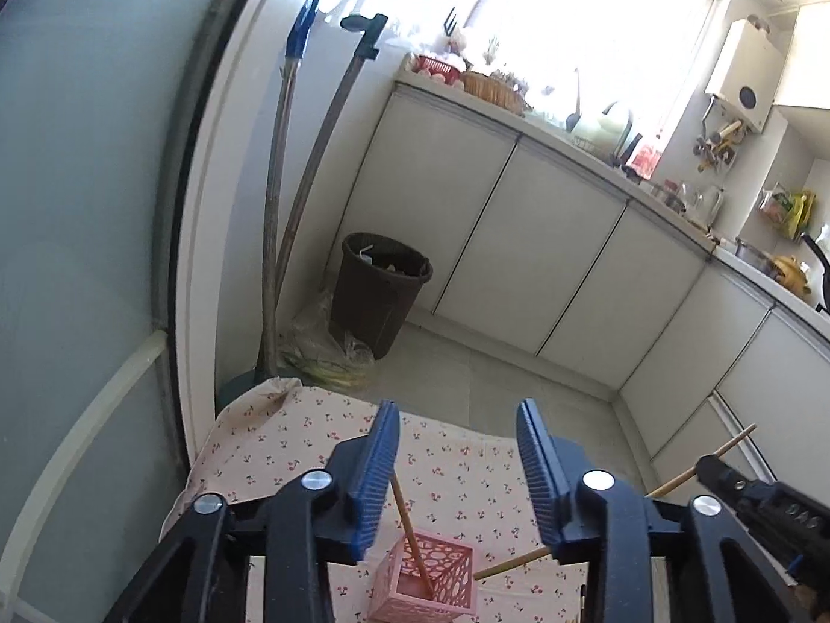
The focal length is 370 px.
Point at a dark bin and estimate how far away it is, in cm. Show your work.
Position in the image: (374, 299)
Opposite edges: (338, 276), (408, 310)
Span in pixels = sqrt((408 - 338)**2 + (310 - 276)**2) = 78 px
Real span ~ 21.0 cm
Distance from the camera = focal length * real span / span in pixels = 370 * 21.0 / 78 = 99.6 cm
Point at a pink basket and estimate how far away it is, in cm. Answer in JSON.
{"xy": [398, 601], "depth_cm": 24.1}
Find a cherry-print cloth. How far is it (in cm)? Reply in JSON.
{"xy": [461, 479], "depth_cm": 49.3}
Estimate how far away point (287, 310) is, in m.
0.926
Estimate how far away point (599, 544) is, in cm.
6.3
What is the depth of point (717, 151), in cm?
136.8
